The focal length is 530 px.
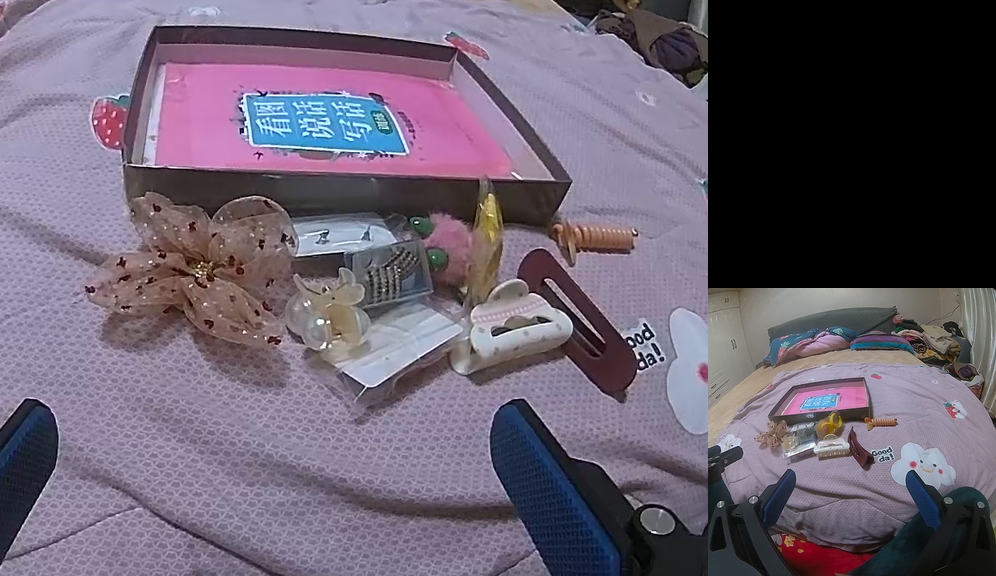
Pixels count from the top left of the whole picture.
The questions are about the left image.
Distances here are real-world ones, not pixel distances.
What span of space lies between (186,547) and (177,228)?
0.513 feet

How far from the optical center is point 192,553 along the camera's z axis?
193 mm

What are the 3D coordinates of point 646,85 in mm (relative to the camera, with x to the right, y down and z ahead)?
(452, -290, 667)

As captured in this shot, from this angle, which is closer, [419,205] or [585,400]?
[585,400]

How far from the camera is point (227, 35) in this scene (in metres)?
0.433

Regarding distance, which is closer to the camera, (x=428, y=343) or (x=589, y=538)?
(x=589, y=538)

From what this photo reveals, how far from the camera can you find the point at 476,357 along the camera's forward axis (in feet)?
0.888

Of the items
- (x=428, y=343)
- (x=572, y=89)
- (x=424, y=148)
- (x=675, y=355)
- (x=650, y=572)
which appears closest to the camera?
(x=650, y=572)

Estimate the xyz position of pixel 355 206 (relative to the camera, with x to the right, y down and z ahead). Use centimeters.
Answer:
(0.2, -5.0, 32.3)

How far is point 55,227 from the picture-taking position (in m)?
0.274

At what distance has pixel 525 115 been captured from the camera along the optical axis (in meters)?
0.490

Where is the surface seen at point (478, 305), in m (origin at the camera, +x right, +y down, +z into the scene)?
(0.069, 0.010, 0.287)

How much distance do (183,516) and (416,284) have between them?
0.561 feet

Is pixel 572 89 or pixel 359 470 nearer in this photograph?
pixel 359 470

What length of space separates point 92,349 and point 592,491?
0.747 ft

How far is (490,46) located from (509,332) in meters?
0.458

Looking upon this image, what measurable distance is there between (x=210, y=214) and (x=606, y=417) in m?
0.264

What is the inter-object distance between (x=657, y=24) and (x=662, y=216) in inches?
60.44

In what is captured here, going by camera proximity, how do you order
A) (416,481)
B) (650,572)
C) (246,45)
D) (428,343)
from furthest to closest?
(246,45)
(428,343)
(416,481)
(650,572)

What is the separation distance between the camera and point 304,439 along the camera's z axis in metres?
0.233

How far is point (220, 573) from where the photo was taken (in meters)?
0.195

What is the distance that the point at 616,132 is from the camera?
1.694 ft

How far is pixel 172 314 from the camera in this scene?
258 millimetres
